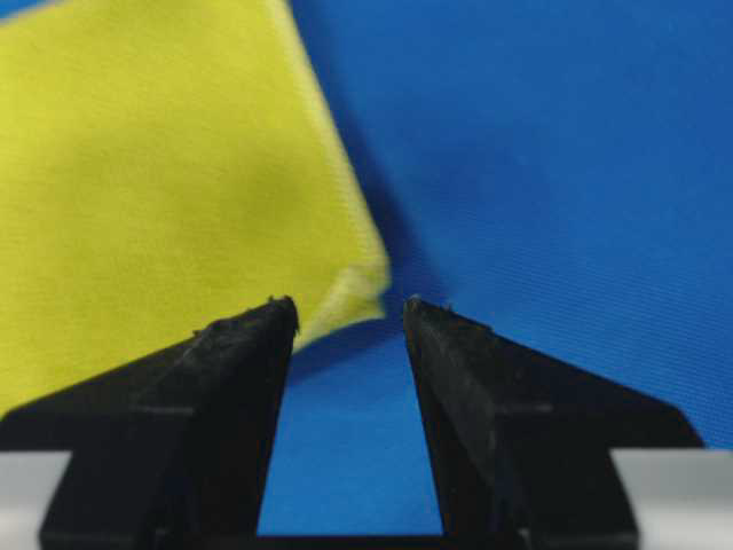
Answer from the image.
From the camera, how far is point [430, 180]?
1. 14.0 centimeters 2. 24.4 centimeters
2.
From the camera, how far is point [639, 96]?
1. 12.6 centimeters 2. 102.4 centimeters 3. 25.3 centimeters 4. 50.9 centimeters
3.
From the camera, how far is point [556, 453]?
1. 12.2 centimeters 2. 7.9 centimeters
2.
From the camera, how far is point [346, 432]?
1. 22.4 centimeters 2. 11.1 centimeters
1.
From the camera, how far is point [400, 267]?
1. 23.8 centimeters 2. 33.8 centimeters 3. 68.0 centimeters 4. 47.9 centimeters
1.
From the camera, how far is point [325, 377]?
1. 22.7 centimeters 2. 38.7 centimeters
1.
